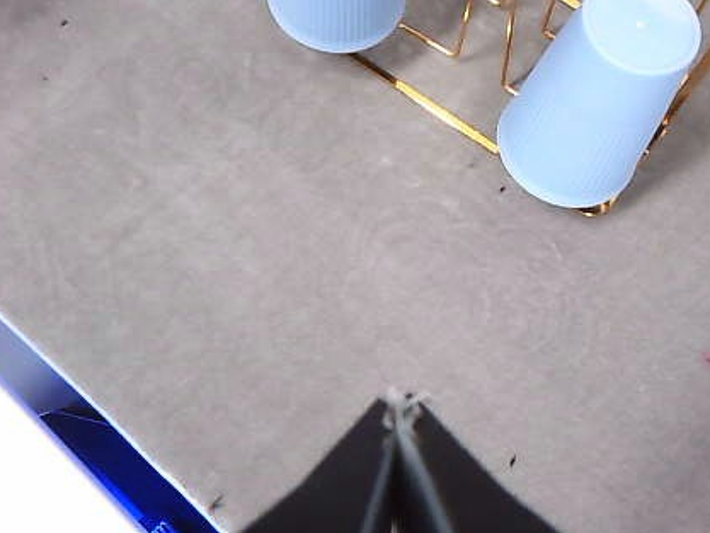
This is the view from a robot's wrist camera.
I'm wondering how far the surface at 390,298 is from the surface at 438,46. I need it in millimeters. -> The distance is about 176mm.
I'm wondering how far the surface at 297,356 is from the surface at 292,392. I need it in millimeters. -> The distance is about 21mm.
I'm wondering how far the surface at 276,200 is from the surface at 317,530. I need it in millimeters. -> The distance is about 394mm.
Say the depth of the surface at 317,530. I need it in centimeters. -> It's 8.6cm away.
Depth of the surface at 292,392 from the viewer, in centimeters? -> It's roughly 43.4cm from the lens.
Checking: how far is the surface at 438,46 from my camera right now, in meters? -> The depth is 0.505m.
